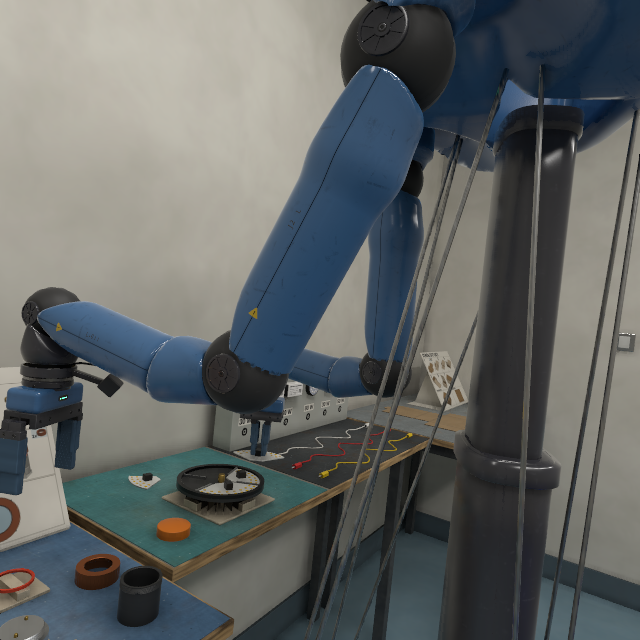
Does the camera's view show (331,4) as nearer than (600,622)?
Yes

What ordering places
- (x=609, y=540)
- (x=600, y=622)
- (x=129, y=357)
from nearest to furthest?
(x=129, y=357), (x=600, y=622), (x=609, y=540)

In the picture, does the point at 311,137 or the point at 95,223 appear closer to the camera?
the point at 95,223

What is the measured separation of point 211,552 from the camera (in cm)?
80.9

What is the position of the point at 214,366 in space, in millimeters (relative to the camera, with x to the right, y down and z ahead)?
(-112, 49, 501)

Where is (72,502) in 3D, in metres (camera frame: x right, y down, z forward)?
(-0.487, 0.359, 0.930)

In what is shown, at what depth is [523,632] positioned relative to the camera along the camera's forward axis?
0.595m

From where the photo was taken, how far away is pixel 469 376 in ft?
8.775

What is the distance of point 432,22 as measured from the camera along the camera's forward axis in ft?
1.400

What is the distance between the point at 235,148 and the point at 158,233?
1.237 feet

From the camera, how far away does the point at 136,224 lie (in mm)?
1128

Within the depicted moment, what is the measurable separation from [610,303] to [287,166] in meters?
1.756

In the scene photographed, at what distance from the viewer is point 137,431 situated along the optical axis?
1188mm

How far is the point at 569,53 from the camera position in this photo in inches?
19.76

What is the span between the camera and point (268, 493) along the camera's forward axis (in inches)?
42.24

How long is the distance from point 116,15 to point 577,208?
2237 mm

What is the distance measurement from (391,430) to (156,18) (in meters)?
1.469

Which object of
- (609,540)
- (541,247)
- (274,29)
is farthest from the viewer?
(609,540)

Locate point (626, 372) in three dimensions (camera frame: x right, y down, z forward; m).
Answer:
(1.474, 0.253, 2.273)

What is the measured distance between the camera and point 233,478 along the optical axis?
3.368 feet

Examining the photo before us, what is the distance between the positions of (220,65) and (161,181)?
1.292 ft

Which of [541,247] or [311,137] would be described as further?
[311,137]

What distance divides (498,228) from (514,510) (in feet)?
1.193
